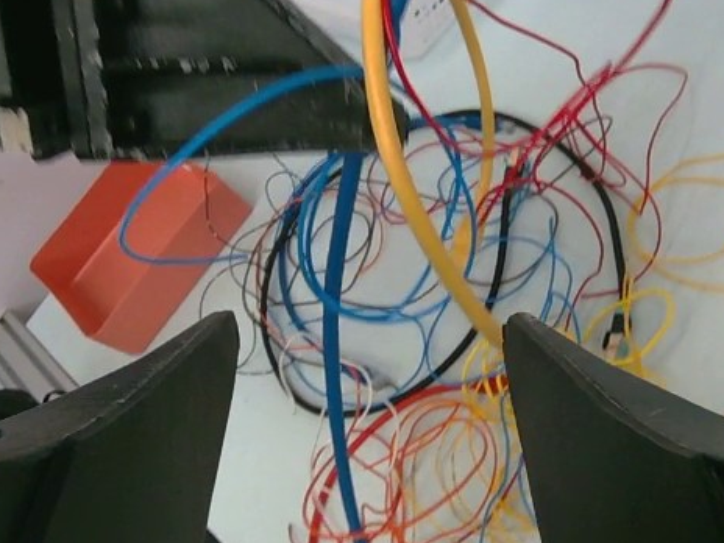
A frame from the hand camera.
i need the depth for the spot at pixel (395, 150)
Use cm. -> 16.1 cm from the camera.
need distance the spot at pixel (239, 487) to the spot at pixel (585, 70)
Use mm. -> Approximately 454 mm.
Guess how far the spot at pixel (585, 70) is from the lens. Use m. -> It's roughly 0.518 m from the lens.
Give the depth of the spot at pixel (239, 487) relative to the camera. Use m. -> Roughly 0.493 m.
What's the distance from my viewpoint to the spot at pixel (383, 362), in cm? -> 48.2 cm or so.
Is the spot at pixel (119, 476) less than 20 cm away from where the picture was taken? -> Yes
